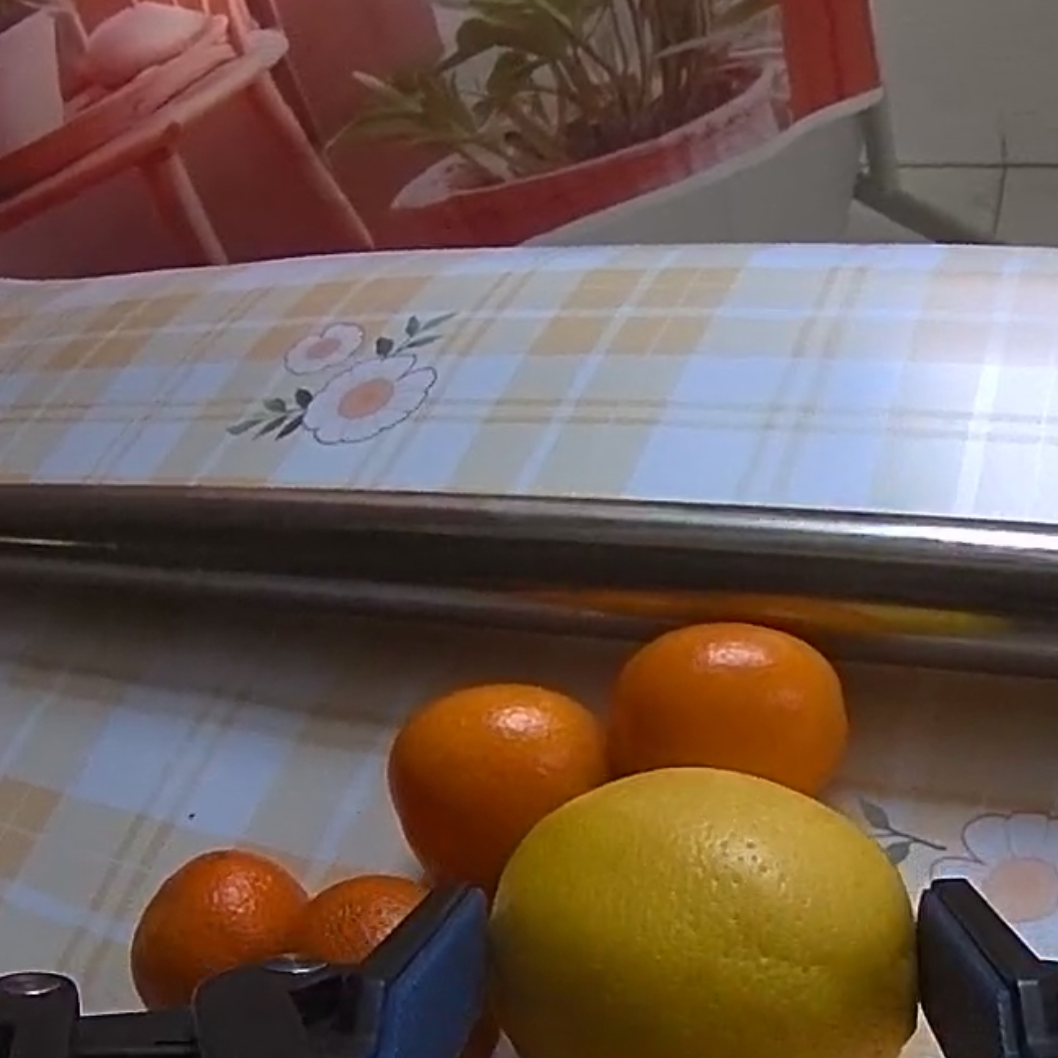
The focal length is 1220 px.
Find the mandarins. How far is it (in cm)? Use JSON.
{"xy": [729, 708], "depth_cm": 19.4}
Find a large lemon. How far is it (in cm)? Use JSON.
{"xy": [705, 961], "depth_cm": 12.8}
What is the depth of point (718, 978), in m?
0.127
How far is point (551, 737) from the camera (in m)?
0.197
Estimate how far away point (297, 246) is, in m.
0.863
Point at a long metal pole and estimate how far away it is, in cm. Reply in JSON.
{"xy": [925, 577], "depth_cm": 20.9}
